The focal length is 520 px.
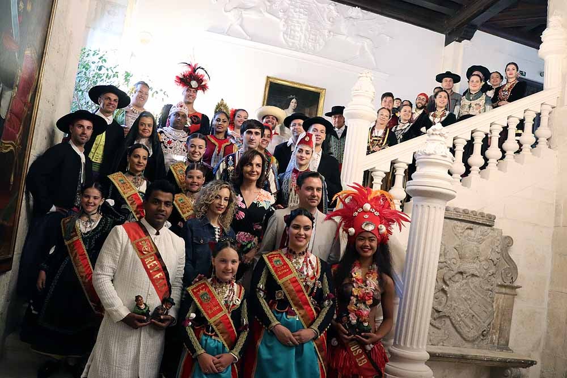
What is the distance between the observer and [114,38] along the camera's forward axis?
8.59m

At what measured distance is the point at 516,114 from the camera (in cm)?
525

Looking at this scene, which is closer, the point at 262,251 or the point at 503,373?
the point at 262,251

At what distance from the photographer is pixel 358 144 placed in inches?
174

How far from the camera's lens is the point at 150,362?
2879 mm

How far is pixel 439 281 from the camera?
4.37m

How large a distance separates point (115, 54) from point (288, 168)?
17.9 ft

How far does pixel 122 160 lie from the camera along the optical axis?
14.1 feet

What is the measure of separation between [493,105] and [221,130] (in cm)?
344

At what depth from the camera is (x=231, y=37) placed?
9.45 metres

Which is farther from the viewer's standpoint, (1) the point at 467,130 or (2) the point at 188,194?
(1) the point at 467,130

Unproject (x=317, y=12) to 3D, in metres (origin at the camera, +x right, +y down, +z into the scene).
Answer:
(0.67, -3.46, 10.12)

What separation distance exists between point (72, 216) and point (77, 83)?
443cm

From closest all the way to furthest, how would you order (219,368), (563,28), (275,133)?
(219,368) → (563,28) → (275,133)

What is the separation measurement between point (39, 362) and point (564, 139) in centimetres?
535

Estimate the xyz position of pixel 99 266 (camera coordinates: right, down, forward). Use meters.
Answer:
(-1.03, 0.43, 2.91)

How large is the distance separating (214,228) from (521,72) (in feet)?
31.8

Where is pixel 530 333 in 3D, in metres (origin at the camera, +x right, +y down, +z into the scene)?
(2.49, 1.45, 5.20)

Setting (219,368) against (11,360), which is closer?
(219,368)

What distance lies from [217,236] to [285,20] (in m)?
7.47

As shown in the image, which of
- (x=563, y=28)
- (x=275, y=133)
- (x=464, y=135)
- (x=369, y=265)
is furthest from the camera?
(x=275, y=133)

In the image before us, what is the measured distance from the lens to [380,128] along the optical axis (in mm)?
5746

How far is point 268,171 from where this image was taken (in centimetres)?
410
